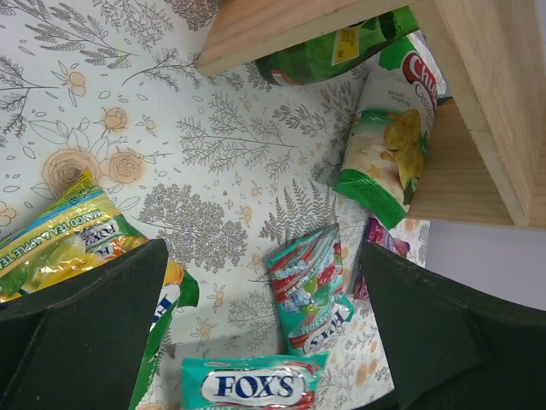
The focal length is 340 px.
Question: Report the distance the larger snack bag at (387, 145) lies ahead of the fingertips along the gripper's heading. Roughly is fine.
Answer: 0.27 meters

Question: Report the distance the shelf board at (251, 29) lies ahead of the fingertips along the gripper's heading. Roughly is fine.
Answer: 0.20 meters

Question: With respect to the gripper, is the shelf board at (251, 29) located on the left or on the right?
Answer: Left

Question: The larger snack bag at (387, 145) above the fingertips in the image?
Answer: Yes

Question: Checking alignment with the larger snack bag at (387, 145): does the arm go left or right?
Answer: Right

